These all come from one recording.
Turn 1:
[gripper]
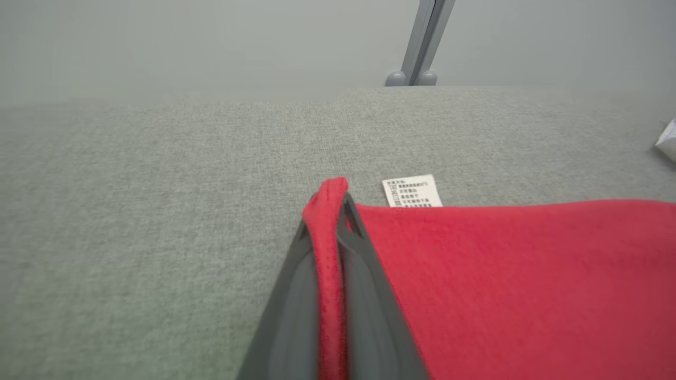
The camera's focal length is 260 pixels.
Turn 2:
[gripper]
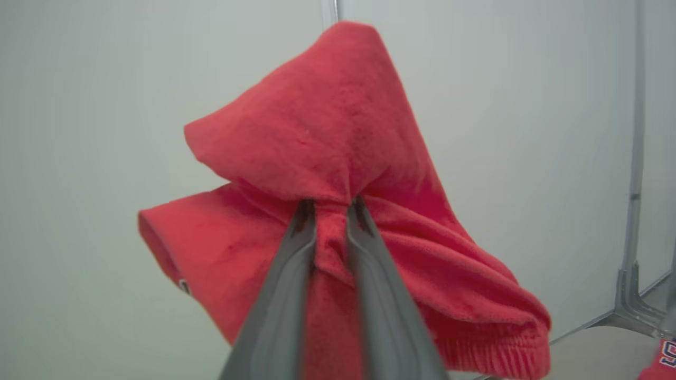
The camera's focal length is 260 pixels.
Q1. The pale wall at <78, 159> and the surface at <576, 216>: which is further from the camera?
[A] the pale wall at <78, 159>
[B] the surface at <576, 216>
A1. [B] the surface at <576, 216>

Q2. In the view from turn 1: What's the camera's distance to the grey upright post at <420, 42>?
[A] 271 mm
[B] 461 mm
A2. [B] 461 mm

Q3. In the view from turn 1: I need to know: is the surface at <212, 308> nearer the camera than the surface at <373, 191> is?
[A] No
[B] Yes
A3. [B] Yes

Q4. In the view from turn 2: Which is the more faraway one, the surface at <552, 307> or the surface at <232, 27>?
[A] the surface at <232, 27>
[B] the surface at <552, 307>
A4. [B] the surface at <552, 307>

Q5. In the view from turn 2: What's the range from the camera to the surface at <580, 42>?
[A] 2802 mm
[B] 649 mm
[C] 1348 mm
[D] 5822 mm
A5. [B] 649 mm

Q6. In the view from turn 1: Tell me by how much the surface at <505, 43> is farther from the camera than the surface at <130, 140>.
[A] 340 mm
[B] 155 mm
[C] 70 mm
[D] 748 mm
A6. [A] 340 mm

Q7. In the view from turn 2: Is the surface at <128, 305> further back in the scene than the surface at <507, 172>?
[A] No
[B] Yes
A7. [A] No

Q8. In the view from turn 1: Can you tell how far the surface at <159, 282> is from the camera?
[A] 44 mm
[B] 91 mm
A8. [B] 91 mm

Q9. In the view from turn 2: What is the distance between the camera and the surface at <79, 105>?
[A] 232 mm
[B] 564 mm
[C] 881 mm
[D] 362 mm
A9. [D] 362 mm

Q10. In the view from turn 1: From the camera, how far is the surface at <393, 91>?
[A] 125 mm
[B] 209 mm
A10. [B] 209 mm

